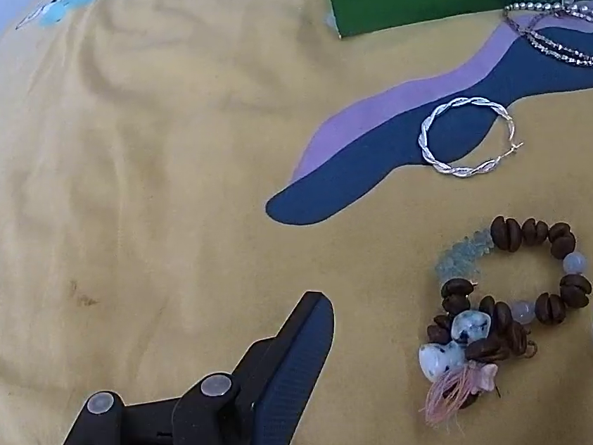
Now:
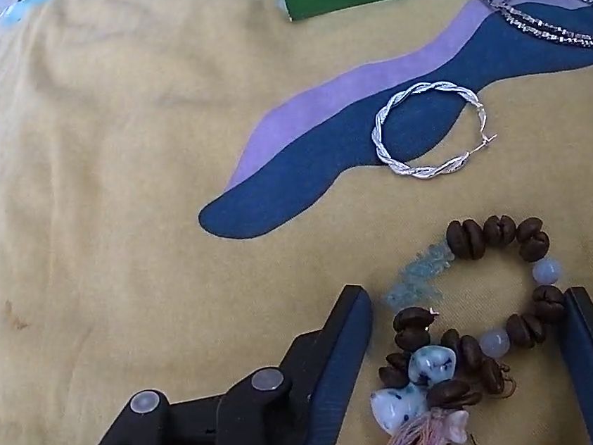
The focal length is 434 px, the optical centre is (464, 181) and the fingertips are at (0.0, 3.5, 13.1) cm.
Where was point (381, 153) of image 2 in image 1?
[426, 155]
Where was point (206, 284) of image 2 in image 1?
[273, 263]
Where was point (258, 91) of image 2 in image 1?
[315, 100]
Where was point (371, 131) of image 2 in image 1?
[417, 136]
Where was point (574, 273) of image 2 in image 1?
[590, 260]
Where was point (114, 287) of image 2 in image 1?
[185, 267]
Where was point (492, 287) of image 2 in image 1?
[525, 269]
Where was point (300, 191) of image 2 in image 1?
[357, 185]
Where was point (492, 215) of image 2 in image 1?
[529, 217]
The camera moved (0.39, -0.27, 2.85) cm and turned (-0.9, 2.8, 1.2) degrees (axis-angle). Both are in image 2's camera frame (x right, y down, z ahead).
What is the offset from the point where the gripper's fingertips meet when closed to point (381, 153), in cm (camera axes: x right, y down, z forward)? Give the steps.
Same point in image 1: (426, 155)
Lens distortion: small
With the camera's turn undone = (426, 155) rotated by (0.9, -2.8, -1.2) degrees = (404, 149)
Parallax in x = 404 - 381 = 23 px
Pixels from centre = 404 - 464 = -60 px
Depth = (focal length * move right - pixels from centre * move ahead) / parallax = (434 * 0.39 - (-60) * 2.85) / 23 = (169.26 - (-171)) / 23 = 340.26 / 23 = 14.8 cm
Right of the camera = (x - centre x) * depth / focal length = (381 - 464) * 14.8 / 434 = -2.8 cm
Down from the camera = (y - centre y) * depth / focal length = (153 - 181) * 14.8 / 434 = -1.0 cm
From the fingertips = (right, down, depth) - fingertips = (-2.8, -1.0, 14.8) - (0.0, 3.5, 13.1) = (-2.8, -4.5, 1.7) cm
Is that point where the fingertips would close? no
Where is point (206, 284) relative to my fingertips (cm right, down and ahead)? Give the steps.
Same point in image 1: (273, 263)
Lens distortion: too large to triangulate
Depth by eye ≈ 11.4 cm
Right of the camera ≈ -7.9 cm
Down from the camera ≈ 3.1 cm
From the fingertips = (right, down, depth) - fingertips = (-7.9, 3.1, 11.4) - (0.0, 3.5, 13.1) = (-7.9, -0.4, -1.7) cm
Is that point where the fingertips would close? no
